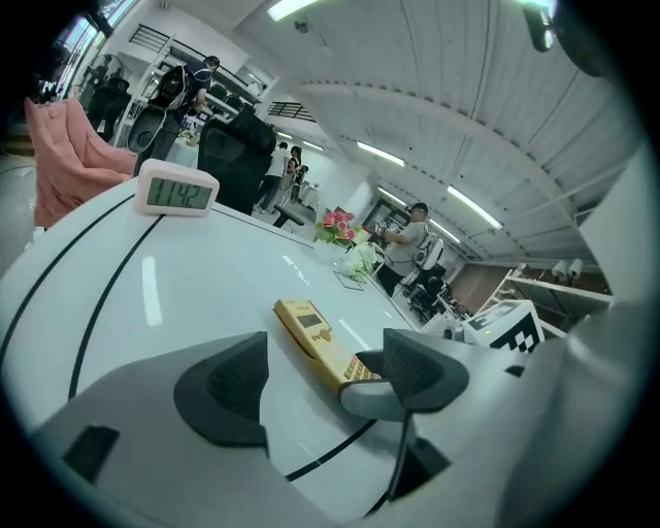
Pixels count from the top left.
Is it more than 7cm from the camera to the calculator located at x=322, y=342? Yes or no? Yes
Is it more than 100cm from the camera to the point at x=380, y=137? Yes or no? Yes
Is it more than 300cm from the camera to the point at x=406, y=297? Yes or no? Yes
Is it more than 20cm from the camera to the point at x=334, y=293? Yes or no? Yes
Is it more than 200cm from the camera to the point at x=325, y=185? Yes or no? Yes
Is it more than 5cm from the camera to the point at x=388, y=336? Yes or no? Yes
